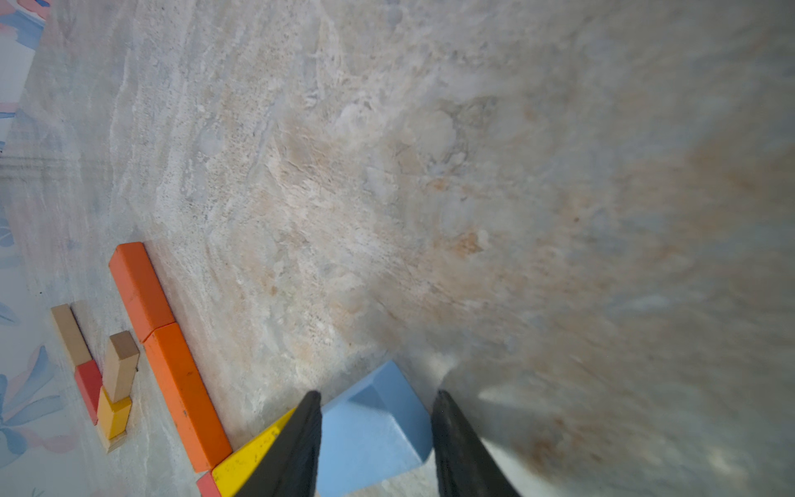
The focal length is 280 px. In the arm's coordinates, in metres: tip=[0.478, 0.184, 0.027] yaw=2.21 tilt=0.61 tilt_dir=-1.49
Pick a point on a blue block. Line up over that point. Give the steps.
Blue block: at (377, 442)
Going straight down, the gripper lands at: (381, 407)
Error right in the image: about 0.000 m
Error up in the image: about -0.010 m
Image right, in the arm's axes = (cos(yaw), sin(yaw)) = (cos(2.21), sin(2.21)) = (-0.597, 0.803)
Image up, in the arm's axes = (-sin(yaw), cos(yaw)) = (-0.803, -0.597)
Move = error right * image right + error up * image up = 0.000 * (-0.597, 0.803) + (-0.010) * (-0.803, -0.597) = (0.008, 0.006) m
New position = tip + move = (0.478, 0.184) + (0.008, 0.006) = (0.486, 0.190) m
Length of the move = sqrt(0.008^2 + 0.006^2) = 0.010 m
Lined up before the move (within 0.02 m)? 0.010 < 0.02, so yes
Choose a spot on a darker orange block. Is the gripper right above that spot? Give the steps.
Darker orange block: at (189, 402)
Going straight down, the gripper lands at: (381, 407)
Error right in the image: about -0.142 m
Error up in the image: about -0.054 m
Image right, in the arm's axes = (cos(yaw), sin(yaw)) = (cos(2.21), sin(2.21)) = (-0.597, 0.803)
Image up, in the arm's axes = (-sin(yaw), cos(yaw)) = (-0.803, -0.597)
Move = error right * image right + error up * image up = -0.142 * (-0.597, 0.803) + (-0.054) * (-0.803, -0.597) = (0.128, -0.082) m
New position = tip + move = (0.478, 0.184) + (0.128, -0.082) = (0.606, 0.102) m
Length of the move = sqrt(0.128^2 + (-0.082)^2) = 0.152 m
Lined up (within 0.02 m)? 0.152 >= 0.02, so no
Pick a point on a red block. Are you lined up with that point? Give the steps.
Red block: at (87, 371)
Going straight down, the gripper lands at: (381, 407)
Error right in the image: about -0.377 m
Error up in the image: about -0.112 m, after correcting for the viewing angle (in raw pixels, the point is above the landing spot)
Image right, in the arm's axes = (cos(yaw), sin(yaw)) = (cos(2.21), sin(2.21)) = (-0.597, 0.803)
Image up, in the arm's axes = (-sin(yaw), cos(yaw)) = (-0.803, -0.597)
Move = error right * image right + error up * image up = -0.377 * (-0.597, 0.803) + (-0.112) * (-0.803, -0.597) = (0.315, -0.236) m
New position = tip + move = (0.478, 0.184) + (0.315, -0.236) = (0.793, -0.052) m
Length of the move = sqrt(0.315^2 + (-0.236)^2) = 0.394 m
Lined up (within 0.02 m)? 0.394 >= 0.02, so no
